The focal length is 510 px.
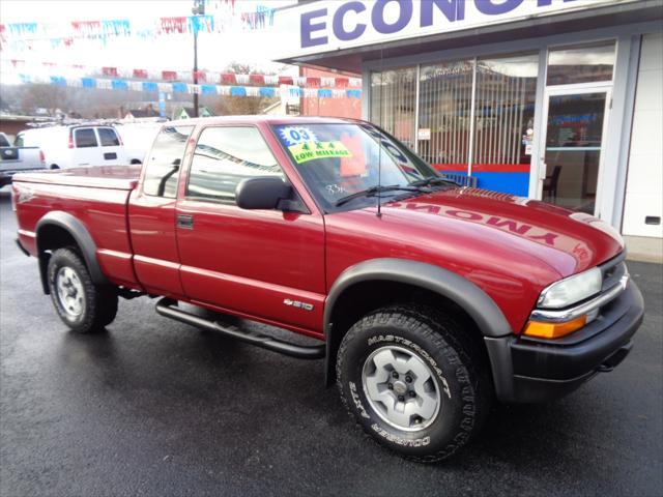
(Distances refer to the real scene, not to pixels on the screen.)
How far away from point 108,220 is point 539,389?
338cm

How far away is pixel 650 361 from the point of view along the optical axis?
12.8 ft

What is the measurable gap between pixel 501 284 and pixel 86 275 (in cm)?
359

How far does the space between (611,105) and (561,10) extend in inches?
67.9

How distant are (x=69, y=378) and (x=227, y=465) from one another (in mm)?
1791

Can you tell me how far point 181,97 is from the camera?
35.9 meters

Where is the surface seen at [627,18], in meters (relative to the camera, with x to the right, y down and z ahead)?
(4.06, -3.16, 7.06)

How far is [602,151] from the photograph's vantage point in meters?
7.95

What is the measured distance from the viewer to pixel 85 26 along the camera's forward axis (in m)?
10.2

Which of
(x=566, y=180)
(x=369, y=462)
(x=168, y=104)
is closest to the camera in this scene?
(x=369, y=462)

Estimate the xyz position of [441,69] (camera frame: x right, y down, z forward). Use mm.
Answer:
(2096, -3395, 9766)

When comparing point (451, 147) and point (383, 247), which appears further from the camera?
point (451, 147)

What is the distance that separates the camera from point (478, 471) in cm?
271

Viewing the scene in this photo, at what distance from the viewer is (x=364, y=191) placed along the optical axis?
322 centimetres

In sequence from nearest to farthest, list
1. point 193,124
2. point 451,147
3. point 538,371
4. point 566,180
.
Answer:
point 538,371 < point 193,124 < point 566,180 < point 451,147

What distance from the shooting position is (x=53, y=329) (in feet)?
16.1

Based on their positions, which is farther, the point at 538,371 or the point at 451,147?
the point at 451,147

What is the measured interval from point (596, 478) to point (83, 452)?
278 centimetres

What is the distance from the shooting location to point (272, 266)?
3.14 metres

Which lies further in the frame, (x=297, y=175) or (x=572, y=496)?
(x=297, y=175)

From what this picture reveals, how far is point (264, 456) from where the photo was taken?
2.87 metres

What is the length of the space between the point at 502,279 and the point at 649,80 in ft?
22.6

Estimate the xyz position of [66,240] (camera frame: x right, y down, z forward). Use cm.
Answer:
(-248, -7, 481)
